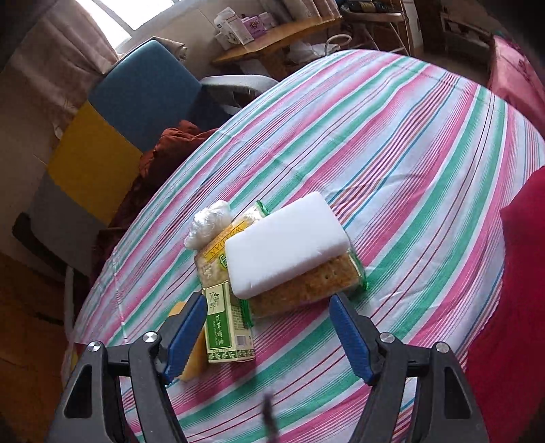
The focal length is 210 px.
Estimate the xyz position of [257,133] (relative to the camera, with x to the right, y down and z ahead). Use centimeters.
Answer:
(-1.7, -16.7, 30.5)

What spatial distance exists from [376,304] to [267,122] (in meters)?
0.304

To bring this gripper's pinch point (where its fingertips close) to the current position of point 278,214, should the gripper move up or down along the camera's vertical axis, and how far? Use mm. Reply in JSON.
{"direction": "up", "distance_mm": 56}

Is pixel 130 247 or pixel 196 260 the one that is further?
pixel 130 247

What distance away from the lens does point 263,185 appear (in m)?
0.250

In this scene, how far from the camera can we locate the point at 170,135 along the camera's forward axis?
0.380 meters

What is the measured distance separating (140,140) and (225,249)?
80.0 centimetres

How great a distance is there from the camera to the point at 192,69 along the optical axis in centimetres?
79.6

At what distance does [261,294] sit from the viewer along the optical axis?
17.1 cm

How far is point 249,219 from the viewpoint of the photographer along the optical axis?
0.214 meters

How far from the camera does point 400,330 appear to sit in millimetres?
124

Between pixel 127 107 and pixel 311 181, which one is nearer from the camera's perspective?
pixel 311 181

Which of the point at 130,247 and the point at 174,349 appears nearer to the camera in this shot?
the point at 174,349

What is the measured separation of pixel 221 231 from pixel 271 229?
0.081 meters

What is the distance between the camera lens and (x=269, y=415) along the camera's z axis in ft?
0.446

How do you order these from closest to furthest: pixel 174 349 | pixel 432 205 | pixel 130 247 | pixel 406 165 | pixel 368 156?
pixel 174 349, pixel 432 205, pixel 406 165, pixel 368 156, pixel 130 247

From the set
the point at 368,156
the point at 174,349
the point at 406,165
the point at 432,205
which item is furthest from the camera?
the point at 368,156

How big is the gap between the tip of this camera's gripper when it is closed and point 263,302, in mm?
44

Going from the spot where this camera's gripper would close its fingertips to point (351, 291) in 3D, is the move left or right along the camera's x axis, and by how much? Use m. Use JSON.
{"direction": "right", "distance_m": 0.066}

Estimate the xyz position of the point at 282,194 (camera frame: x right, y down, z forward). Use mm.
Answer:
(17, -48, 232)

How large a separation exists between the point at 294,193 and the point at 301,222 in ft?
0.246

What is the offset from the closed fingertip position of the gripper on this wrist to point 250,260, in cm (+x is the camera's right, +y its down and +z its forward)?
(-1.5, -1.8, 3.7)

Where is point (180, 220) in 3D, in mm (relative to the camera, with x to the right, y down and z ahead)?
(-133, -25, 298)

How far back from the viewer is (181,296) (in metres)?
0.237

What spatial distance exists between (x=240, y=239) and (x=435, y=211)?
18.1cm

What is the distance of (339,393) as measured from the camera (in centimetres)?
12.3

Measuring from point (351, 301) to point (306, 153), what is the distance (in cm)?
17.9
